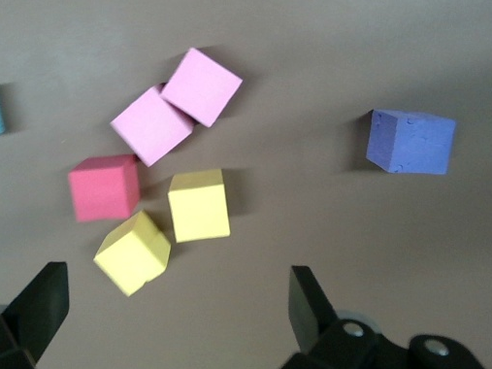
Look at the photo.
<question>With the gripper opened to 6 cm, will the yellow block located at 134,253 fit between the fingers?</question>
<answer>nope</answer>
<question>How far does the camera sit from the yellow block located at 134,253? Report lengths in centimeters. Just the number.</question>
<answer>43.3</answer>
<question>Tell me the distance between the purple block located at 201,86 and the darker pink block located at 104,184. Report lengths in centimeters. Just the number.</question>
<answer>15.1</answer>
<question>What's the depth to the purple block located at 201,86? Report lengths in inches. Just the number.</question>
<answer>15.2</answer>
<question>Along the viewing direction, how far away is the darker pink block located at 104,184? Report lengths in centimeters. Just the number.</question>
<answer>41.5</answer>
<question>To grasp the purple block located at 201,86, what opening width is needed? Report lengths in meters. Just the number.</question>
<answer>0.062</answer>
